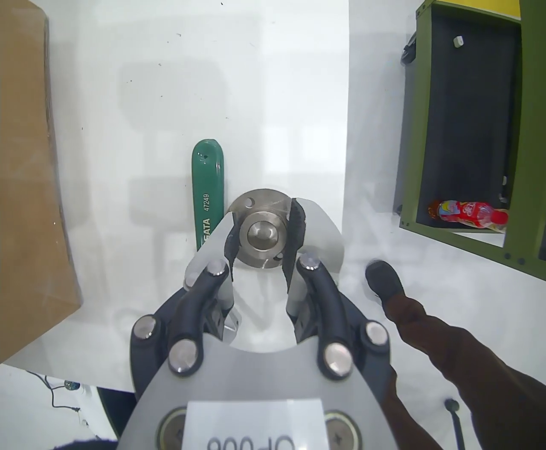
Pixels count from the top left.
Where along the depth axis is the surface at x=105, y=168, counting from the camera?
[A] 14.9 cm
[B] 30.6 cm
A
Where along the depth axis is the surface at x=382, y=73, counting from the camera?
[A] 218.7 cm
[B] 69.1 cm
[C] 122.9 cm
B
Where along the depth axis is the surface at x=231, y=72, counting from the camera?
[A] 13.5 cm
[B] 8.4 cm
A
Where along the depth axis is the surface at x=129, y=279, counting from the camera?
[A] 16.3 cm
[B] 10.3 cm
A
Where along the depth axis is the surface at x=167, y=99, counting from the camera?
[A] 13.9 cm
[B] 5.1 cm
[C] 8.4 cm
A
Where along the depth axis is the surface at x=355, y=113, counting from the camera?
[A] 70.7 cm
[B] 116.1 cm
A
